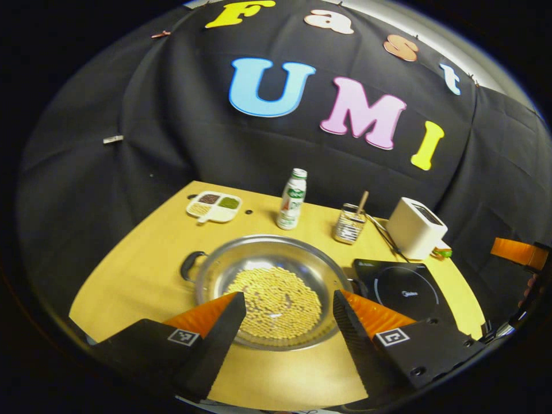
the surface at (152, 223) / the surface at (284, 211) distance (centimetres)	41
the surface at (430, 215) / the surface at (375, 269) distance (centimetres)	36
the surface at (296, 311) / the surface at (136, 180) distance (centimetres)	91
